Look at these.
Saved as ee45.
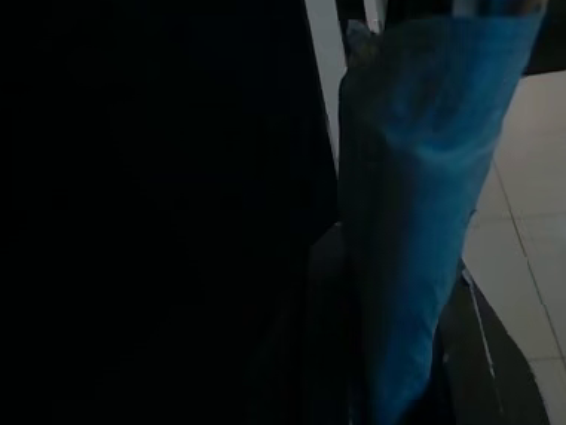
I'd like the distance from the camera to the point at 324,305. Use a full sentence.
From the lens, the point at 324,305 is about 7.3 centimeters away.
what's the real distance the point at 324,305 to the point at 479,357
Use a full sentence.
In the real scene, the point at 324,305 and the point at 479,357 are separated by 2.0 centimeters, point to point.
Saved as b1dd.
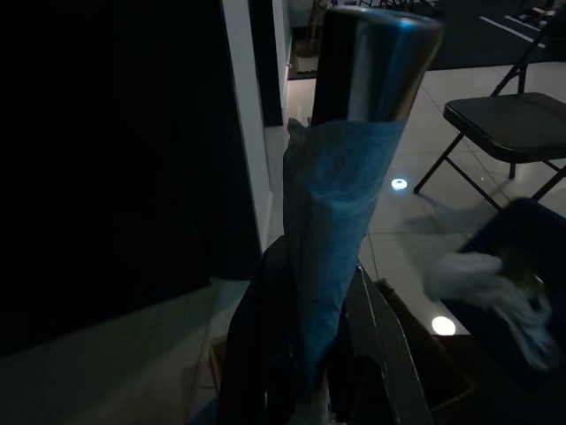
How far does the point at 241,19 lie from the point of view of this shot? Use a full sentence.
From the viewpoint of this photo, the point at 241,19 is 87.6 centimeters away.
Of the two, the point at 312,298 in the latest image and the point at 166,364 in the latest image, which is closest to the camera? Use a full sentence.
In the depth comparison of the point at 312,298 in the latest image and the point at 166,364 in the latest image, the closer one is the point at 312,298 in the latest image.
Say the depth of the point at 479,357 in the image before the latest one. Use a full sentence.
From the lens, the point at 479,357 in the image before the latest one is about 7.0 centimeters away.
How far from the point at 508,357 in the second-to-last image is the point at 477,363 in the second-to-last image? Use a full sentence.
In the real scene, the point at 477,363 in the second-to-last image and the point at 508,357 in the second-to-last image are separated by 0.7 centimeters, point to point.
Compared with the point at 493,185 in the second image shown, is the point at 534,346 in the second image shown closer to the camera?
yes
